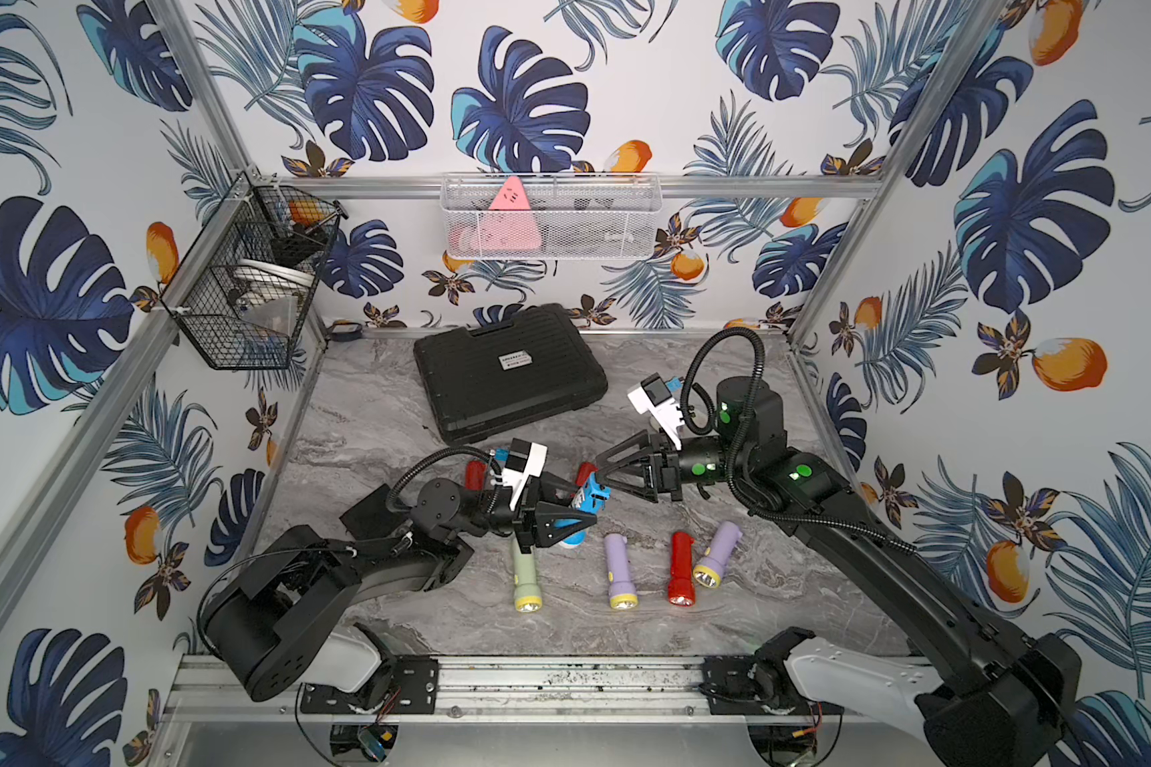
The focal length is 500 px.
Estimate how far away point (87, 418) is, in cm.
59.6
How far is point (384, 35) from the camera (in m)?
0.772
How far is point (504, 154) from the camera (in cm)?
92.0
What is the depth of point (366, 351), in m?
1.207
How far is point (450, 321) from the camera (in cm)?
128.4
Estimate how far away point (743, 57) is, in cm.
79.8
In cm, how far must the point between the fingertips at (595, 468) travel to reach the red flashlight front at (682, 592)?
33.6
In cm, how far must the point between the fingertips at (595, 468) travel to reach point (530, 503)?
9.7
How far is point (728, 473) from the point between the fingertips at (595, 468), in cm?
16.4
